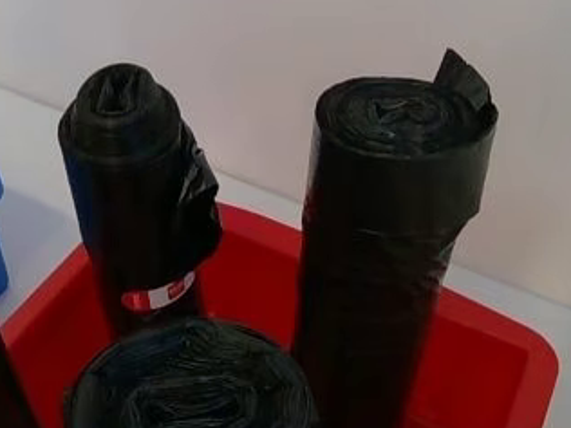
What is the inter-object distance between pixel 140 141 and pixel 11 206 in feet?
0.75

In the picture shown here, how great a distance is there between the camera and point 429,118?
0.645 feet

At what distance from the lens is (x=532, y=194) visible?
336 mm

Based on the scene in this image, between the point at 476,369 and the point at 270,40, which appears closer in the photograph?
the point at 476,369

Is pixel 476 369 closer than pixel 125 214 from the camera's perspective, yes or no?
No

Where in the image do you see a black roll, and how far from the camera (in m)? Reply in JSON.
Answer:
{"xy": [183, 409], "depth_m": 0.131}

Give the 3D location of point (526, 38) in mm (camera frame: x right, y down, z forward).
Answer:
(93, -69, 291)

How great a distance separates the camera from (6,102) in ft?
1.50

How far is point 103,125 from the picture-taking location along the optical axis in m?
0.20

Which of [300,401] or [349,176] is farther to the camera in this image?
[349,176]

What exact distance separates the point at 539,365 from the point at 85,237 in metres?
0.16

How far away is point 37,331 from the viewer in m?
0.26

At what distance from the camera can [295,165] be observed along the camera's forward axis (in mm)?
389

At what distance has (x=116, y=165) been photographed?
19.8cm

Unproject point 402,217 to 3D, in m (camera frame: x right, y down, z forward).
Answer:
(0.030, 0.001, 0.197)

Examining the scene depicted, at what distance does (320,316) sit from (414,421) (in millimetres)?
92

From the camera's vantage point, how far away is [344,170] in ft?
0.63
